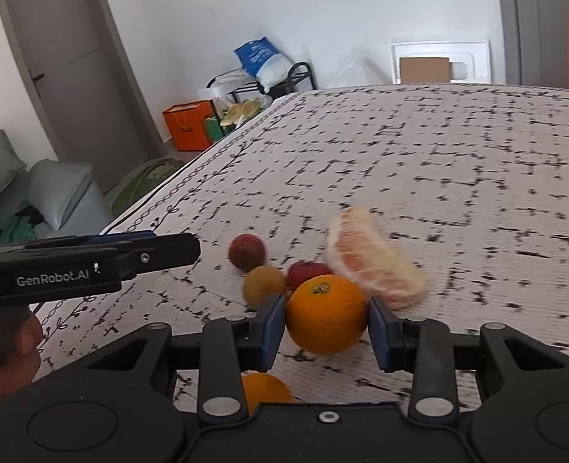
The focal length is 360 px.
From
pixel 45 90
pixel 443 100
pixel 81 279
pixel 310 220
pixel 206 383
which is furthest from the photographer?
pixel 45 90

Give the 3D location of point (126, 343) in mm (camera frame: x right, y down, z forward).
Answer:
(-40, 28, 83)

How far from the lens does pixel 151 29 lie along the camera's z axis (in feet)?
7.33

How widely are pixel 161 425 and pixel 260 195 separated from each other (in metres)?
0.27

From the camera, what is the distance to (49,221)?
4.666 feet

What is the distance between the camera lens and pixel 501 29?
1174 millimetres

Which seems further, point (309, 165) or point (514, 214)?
point (309, 165)

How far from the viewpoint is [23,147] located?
1866 millimetres

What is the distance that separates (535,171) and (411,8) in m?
1.52

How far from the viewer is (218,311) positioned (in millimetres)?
230

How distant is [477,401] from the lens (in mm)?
131

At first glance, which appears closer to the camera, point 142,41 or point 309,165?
point 309,165

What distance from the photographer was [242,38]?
6.377ft

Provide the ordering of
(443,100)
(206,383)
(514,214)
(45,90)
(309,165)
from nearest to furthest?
(206,383), (514,214), (309,165), (443,100), (45,90)

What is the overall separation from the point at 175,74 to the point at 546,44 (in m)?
2.35

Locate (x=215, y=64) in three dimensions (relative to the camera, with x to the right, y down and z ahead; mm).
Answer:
(-472, -1075, 2166)

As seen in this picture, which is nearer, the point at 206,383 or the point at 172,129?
the point at 206,383

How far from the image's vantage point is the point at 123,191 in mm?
2453

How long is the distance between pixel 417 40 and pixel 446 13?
0.20 m

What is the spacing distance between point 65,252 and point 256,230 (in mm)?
158

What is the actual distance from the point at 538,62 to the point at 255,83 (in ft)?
4.87

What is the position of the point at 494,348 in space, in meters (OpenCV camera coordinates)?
(0.049, 0.028, 0.072)

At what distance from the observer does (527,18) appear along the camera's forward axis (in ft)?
3.48
